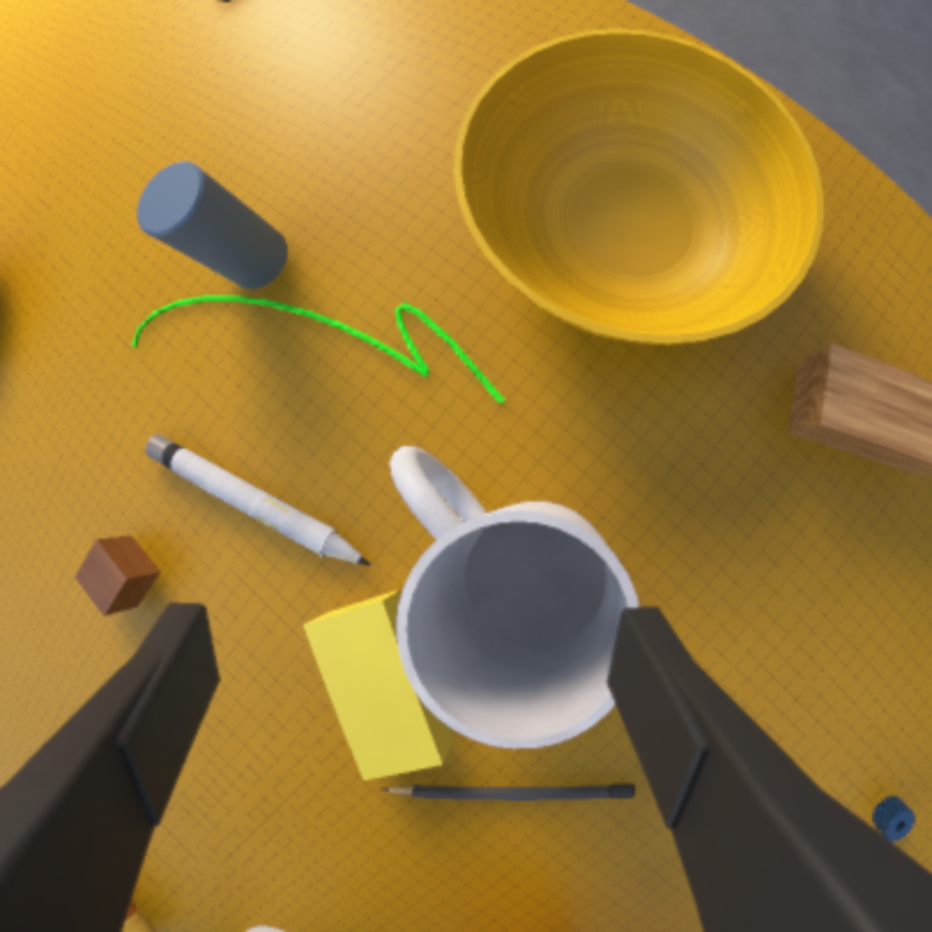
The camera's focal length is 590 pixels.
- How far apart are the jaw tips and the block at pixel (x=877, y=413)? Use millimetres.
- 215 mm
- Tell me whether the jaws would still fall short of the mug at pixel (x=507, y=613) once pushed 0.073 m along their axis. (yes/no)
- Yes
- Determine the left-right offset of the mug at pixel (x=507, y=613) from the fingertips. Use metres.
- 0.041 m right
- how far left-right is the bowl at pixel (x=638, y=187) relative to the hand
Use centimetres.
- 10.6 cm right
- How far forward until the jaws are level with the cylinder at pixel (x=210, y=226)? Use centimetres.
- 16.3 cm
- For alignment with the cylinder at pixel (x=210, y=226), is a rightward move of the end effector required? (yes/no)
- No
